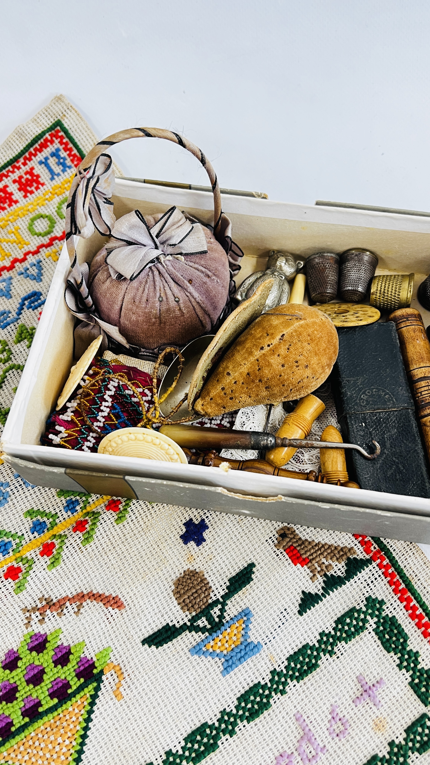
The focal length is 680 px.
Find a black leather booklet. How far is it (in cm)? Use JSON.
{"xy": [379, 412], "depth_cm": 30.5}
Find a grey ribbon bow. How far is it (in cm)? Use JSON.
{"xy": [151, 242], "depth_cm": 30.2}
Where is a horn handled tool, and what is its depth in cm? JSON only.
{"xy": [249, 440], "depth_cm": 29.0}
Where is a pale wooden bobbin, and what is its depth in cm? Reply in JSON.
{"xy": [295, 428], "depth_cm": 30.2}
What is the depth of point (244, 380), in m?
0.30
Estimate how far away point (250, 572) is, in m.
0.30
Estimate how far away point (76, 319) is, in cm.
32.5
